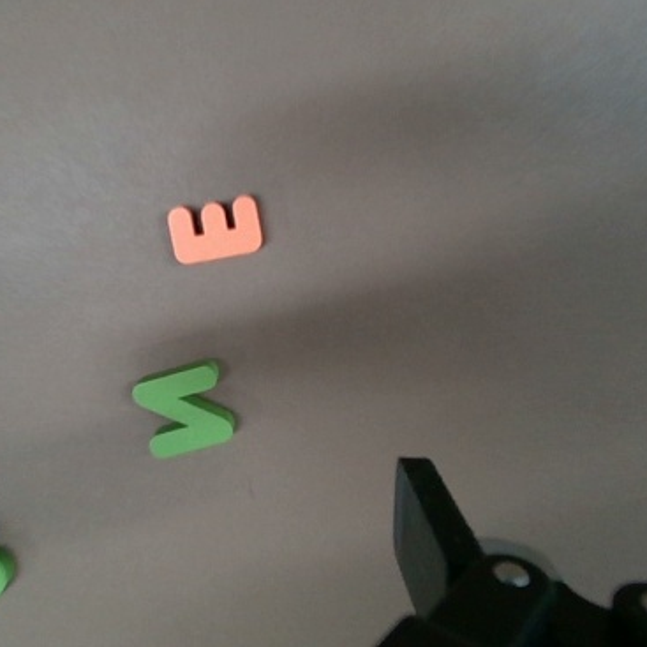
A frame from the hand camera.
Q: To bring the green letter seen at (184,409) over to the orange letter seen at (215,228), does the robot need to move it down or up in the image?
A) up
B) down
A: A)
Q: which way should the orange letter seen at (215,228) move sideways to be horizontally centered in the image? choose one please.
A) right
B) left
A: A)
